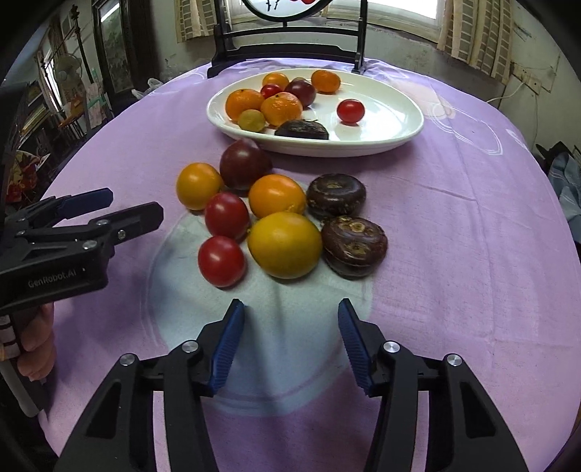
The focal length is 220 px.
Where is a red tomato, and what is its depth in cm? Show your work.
Location: (220, 257)
Edge pixels: (207, 240), (235, 283)
Span in pixels = √((235 − 207)² + (283 − 240)²) = 51 px
True span ≈ 3.0 cm
Distance = focal length × true span / span in pixels = 220 × 3.0 / 51 = 12.9 cm
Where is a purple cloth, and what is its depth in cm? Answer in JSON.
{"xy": [479, 277], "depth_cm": 12.6}
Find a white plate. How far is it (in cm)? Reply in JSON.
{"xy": [392, 120], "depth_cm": 22.2}
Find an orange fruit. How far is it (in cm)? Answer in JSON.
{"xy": [283, 107], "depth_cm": 19.0}
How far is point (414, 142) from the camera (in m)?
0.213
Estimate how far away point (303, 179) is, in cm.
17.8
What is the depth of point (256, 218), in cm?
15.7
